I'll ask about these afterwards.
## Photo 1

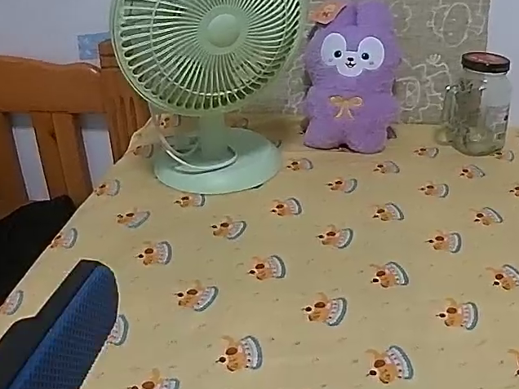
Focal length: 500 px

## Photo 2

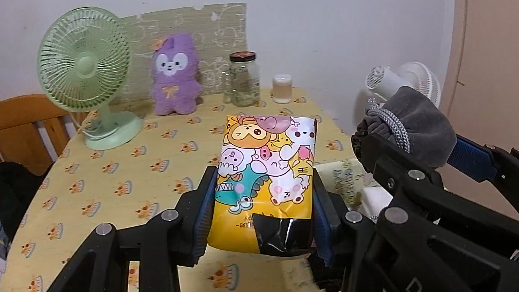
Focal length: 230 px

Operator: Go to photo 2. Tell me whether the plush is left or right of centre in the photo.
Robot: left
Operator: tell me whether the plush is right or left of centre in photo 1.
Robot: right
